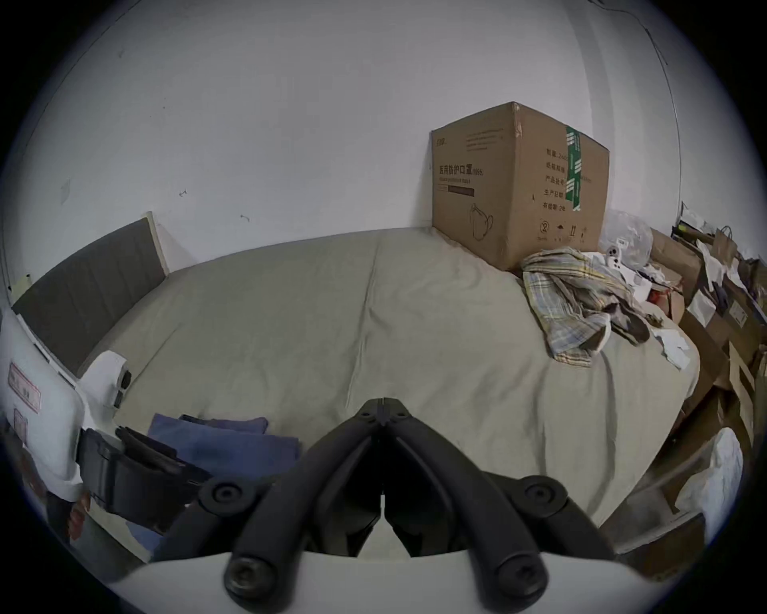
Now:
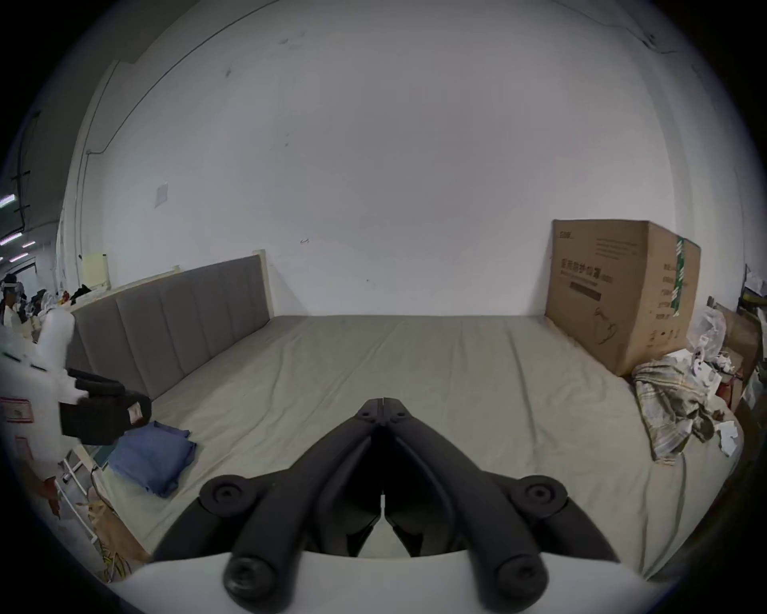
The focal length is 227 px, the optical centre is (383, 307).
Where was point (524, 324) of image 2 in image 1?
[403, 233]
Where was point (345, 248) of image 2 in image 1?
[218, 190]
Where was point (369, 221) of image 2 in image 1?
[237, 159]
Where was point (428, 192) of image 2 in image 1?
[291, 120]
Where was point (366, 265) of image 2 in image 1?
[239, 202]
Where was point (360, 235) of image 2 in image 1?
[230, 174]
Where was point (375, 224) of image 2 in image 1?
[242, 161]
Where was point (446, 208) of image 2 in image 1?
[310, 131]
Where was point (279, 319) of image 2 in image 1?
[173, 274]
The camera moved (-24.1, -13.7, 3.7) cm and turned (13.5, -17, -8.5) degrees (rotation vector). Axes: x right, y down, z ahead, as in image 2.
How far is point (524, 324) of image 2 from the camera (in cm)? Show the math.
Same point in image 1: (403, 233)
Lens distortion: too large to triangulate
Estimated depth ~ 91.4 cm
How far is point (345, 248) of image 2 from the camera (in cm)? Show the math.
Same point in image 1: (218, 190)
Lens distortion: too large to triangulate
Estimated depth ~ 105.7 cm
